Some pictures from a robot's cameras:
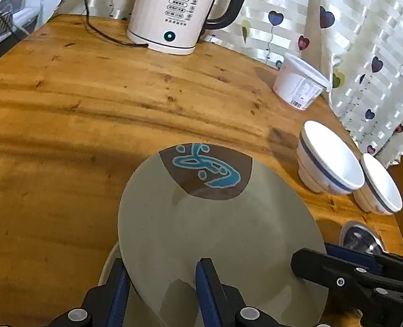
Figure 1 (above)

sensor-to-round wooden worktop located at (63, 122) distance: 23.5 centimetres
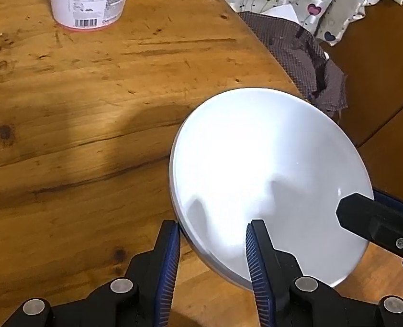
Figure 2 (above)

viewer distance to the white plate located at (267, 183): 16.9 centimetres
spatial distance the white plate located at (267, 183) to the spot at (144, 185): 9.9 centimetres
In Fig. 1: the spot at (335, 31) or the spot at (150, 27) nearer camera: The spot at (150, 27)
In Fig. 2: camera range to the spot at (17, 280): 15.8 centimetres
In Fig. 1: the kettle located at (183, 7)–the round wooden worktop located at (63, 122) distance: 30.9 centimetres
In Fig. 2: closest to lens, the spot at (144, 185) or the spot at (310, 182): The spot at (310, 182)
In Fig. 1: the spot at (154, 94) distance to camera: 33.1 centimetres
